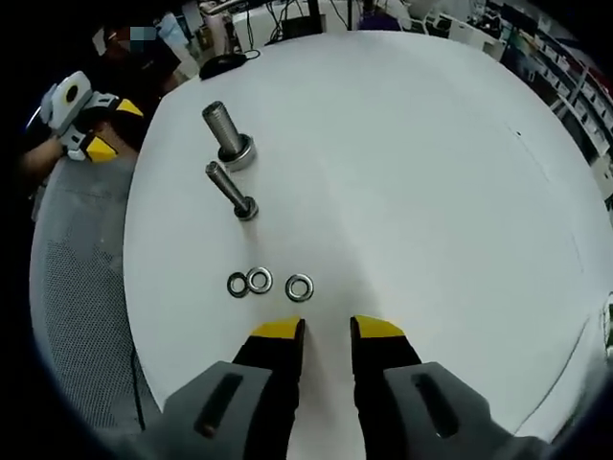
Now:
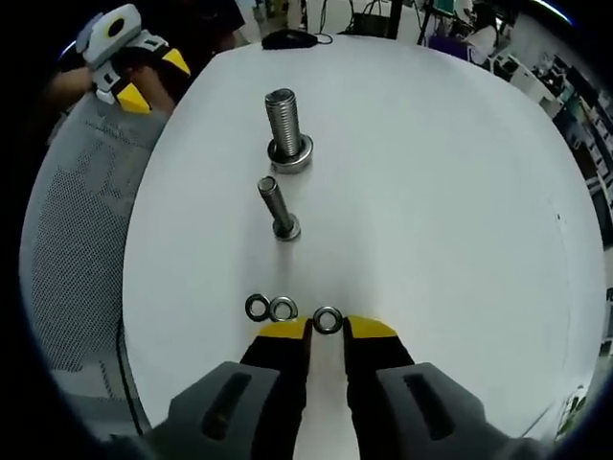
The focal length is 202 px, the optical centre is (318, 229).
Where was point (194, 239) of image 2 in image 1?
[177, 247]
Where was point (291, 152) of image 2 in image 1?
[237, 150]
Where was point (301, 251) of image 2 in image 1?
[263, 226]
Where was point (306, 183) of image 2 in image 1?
[257, 172]
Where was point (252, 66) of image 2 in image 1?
[196, 97]
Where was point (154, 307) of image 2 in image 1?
[156, 319]
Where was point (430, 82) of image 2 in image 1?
[354, 59]
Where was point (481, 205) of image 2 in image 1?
[424, 141]
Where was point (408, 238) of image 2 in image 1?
[355, 186]
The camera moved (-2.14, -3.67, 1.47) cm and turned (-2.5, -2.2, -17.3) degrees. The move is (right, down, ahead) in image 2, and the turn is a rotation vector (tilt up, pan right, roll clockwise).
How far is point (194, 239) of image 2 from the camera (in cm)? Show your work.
In image 1: (177, 247)
Lens distortion: too large to triangulate
Estimated depth ≈ 14.3 cm
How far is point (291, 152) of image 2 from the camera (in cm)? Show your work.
In image 1: (237, 150)
Lens distortion: too large to triangulate
Estimated depth ≈ 14.5 cm
